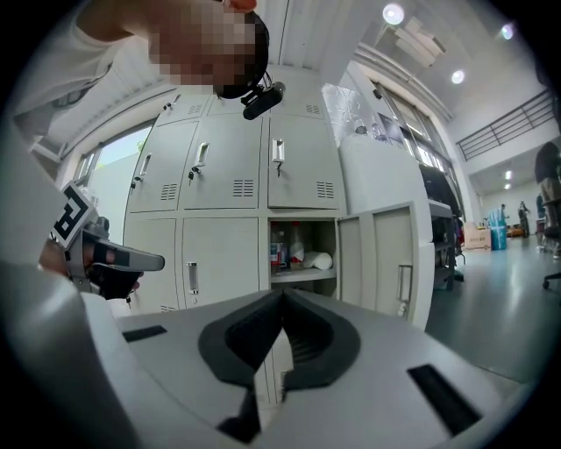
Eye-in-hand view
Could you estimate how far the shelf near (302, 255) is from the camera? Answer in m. 0.586 m
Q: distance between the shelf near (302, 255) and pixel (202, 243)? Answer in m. 0.410 m
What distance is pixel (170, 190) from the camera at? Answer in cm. 39.8 cm
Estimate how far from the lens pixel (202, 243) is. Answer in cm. 39.2 cm
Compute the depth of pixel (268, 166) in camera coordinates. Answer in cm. 45.7 cm
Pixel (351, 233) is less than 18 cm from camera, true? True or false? False
